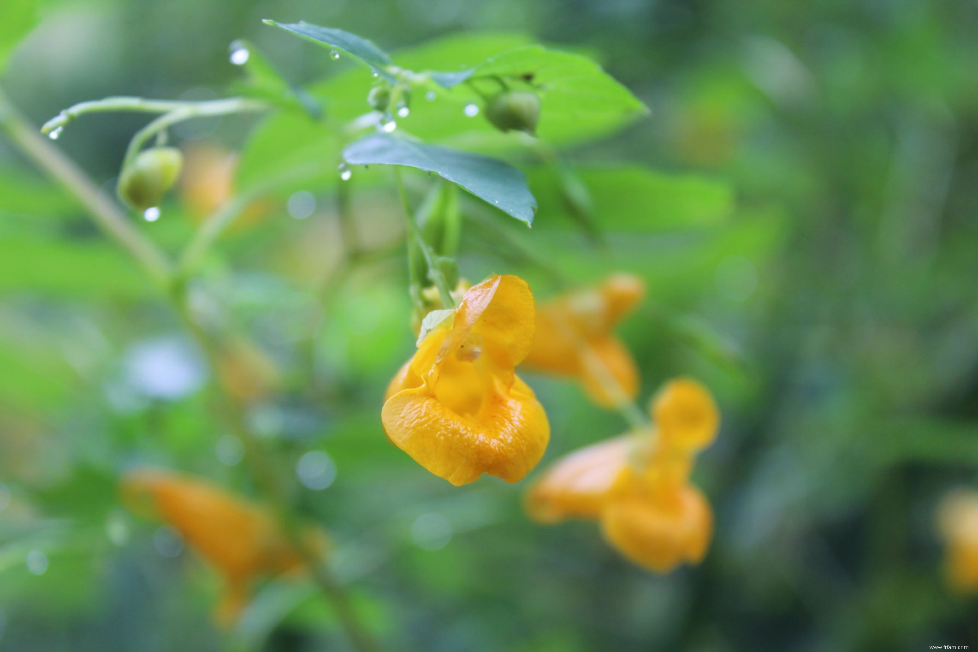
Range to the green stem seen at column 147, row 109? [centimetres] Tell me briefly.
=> It's about 14.4 cm away.
